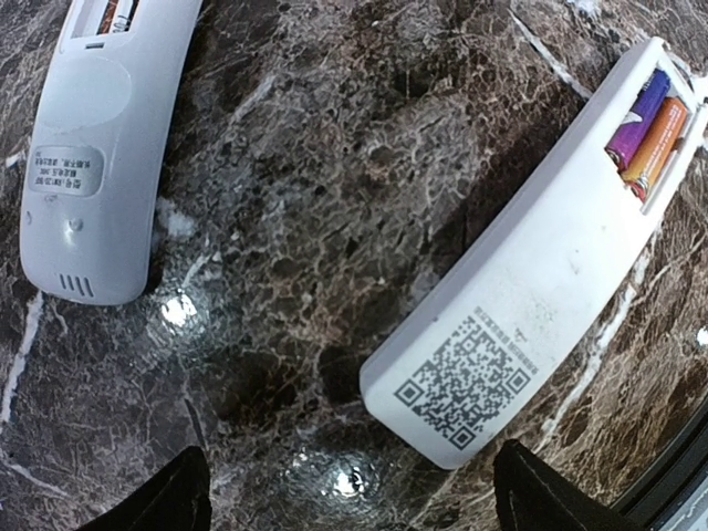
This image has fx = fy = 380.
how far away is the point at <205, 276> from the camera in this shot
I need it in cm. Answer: approx. 10.1 centimetres
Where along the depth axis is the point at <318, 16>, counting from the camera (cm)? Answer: approx. 9.6 centimetres
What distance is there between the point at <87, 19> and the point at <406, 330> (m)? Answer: approx. 0.125 metres
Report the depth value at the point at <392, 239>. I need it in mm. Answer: approx. 102 millimetres
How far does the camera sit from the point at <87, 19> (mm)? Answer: approx. 75 millimetres
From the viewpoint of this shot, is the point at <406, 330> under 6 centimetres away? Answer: no
